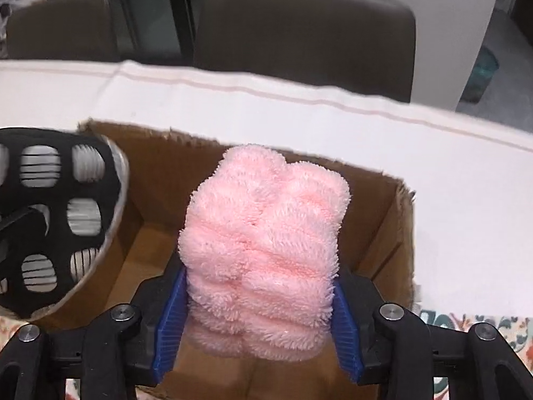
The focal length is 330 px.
In reality, the pink fluffy cloth at column 257, row 239 is 0.050 m wide.
